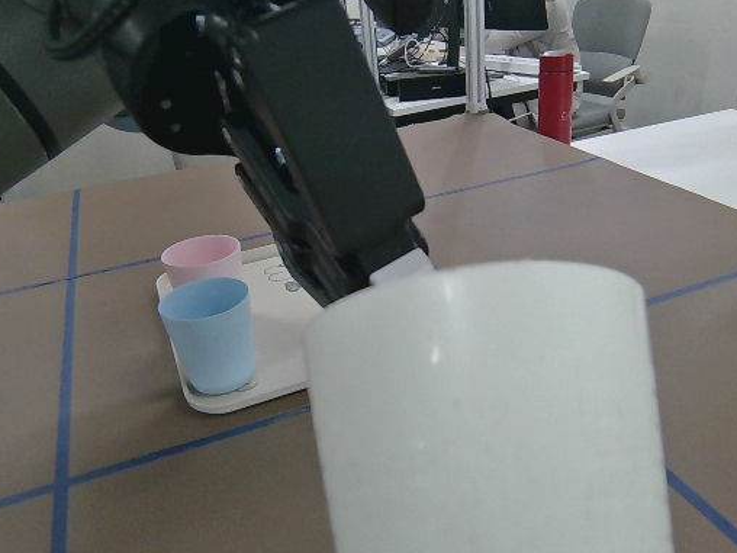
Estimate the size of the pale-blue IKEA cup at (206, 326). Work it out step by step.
True size ≈ 10.4 cm
Endpoints: (201, 281), (215, 393)
Size in pixels = √((215 − 201)² + (393 − 281)²) = 113 px
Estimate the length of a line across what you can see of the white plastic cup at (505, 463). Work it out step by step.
True size ≈ 7.8 cm
Endpoints: (325, 485), (661, 445)
Size in pixels = √((661 − 325)² + (485 − 445)²) = 338 px
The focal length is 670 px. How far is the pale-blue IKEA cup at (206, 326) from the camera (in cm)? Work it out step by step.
Distance = focal length × true size / size in pixels = 670 × 10.4 / 113 = 61.7 cm
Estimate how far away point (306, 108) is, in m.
0.190
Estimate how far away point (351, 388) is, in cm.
14.9
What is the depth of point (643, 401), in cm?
15.2
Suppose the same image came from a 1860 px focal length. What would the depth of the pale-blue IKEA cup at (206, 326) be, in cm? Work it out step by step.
Distance = focal length × true size / size in pixels = 1860 × 10.4 / 113 = 171.2 cm
